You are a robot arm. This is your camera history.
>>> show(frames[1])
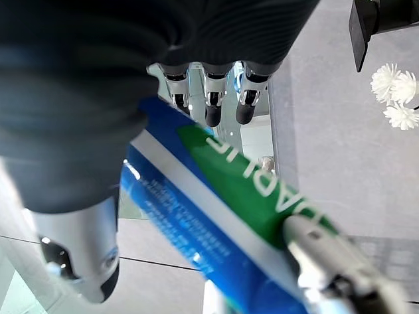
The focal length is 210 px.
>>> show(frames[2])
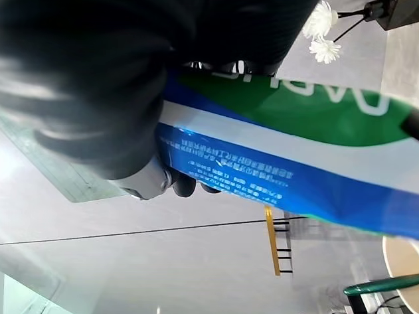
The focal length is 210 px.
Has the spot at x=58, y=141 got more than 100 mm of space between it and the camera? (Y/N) N.
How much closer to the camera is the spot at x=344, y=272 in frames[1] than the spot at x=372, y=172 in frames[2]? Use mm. 22
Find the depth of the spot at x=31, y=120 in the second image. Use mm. 60
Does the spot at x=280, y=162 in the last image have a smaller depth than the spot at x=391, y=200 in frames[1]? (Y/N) Y.
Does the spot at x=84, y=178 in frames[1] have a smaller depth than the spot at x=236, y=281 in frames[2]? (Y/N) Y.
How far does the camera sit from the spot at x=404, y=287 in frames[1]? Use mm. 498
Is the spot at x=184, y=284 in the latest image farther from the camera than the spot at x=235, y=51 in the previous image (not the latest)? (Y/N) Y.
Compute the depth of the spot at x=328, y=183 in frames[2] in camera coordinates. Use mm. 84
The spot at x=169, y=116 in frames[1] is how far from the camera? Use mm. 106
